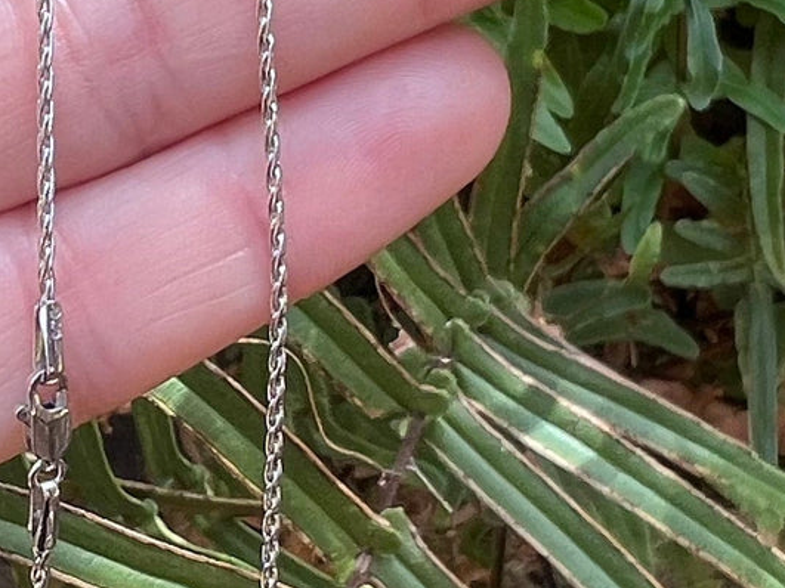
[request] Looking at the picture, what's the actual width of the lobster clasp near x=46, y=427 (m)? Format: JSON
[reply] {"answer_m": 0.004}
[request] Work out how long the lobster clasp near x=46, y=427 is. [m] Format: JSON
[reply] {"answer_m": 0.021}
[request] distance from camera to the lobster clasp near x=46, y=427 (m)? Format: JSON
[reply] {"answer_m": 0.224}
